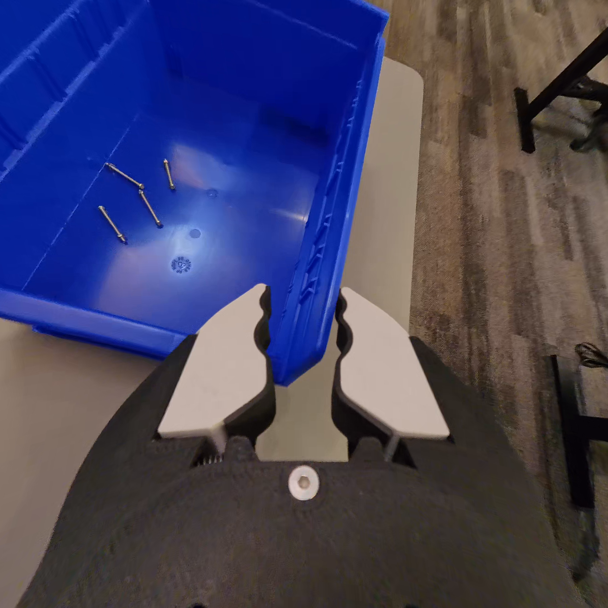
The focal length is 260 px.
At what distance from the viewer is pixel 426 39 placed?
1.687 m

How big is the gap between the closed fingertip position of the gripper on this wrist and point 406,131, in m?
0.308

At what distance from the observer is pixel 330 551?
42 millimetres

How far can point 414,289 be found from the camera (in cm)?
108.5

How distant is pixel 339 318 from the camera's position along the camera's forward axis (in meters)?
0.117

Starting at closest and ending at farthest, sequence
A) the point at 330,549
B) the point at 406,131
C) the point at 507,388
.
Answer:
the point at 330,549 < the point at 406,131 < the point at 507,388

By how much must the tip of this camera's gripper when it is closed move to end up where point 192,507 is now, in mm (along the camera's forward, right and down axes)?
(-98, -21, 45)

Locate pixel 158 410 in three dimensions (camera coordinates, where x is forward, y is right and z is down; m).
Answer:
(0.067, -0.038, 0.028)

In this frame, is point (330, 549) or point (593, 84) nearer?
point (330, 549)

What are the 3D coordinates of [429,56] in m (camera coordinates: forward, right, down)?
(1.634, 0.802, -1.583)

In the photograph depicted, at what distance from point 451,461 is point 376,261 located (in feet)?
0.712

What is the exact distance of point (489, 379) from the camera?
1.031m

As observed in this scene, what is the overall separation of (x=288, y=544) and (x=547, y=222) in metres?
1.964

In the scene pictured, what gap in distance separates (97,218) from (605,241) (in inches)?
90.04

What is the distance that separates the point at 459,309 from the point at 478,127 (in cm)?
121.1

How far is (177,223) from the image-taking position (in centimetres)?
22.1

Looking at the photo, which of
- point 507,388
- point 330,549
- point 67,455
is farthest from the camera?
point 507,388

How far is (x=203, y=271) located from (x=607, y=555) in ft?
5.454

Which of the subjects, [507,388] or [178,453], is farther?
[507,388]

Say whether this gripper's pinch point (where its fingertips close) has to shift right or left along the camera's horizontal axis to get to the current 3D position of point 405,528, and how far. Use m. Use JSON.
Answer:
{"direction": "right", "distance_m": 0.018}

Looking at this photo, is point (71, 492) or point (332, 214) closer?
point (71, 492)

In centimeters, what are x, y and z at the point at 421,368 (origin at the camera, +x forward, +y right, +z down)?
(8.1, 3.7, 2.0)

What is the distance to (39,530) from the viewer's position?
0.491 feet

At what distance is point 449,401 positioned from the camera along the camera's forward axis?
71mm

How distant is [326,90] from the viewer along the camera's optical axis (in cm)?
25.4

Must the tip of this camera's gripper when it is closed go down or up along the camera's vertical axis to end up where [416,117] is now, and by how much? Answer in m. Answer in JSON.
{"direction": "up", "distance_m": 0.239}

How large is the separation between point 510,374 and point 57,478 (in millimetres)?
1367
